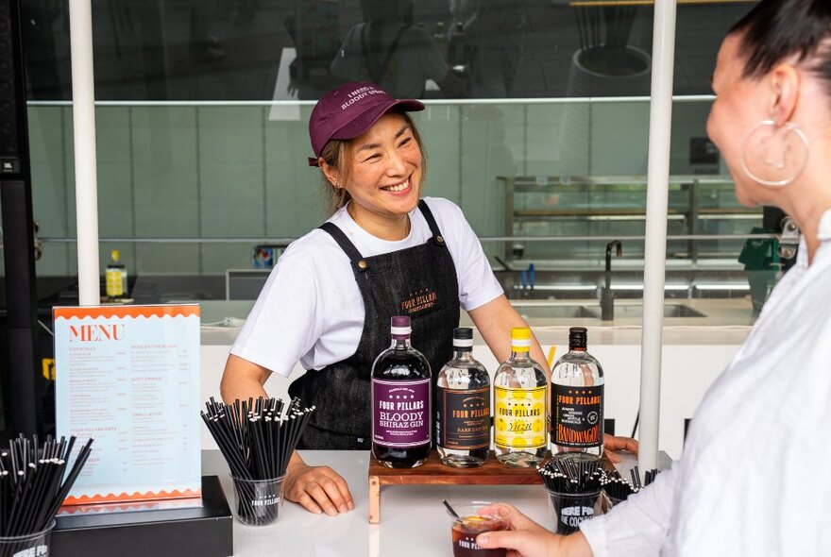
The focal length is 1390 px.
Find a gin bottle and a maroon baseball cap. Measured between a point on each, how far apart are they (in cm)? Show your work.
Gin bottle: pixel (400, 401), depth ~ 205.6 cm
Maroon baseball cap: pixel (350, 113), depth ~ 245.0 cm
Offset across the image ~ 48.0 cm
Depth offset = 245.0 - 205.6 = 39.4 cm
Straight-line distance = sqrt(offset across the image**2 + depth offset**2) = sqrt(48.0**2 + 39.4**2) = 62.1 cm
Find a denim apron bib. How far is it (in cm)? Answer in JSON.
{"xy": [381, 300], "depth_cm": 250.4}
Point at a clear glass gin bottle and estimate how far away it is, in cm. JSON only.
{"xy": [520, 405], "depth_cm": 205.0}
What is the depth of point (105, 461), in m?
1.986
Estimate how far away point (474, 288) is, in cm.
274.0
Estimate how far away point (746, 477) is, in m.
1.471
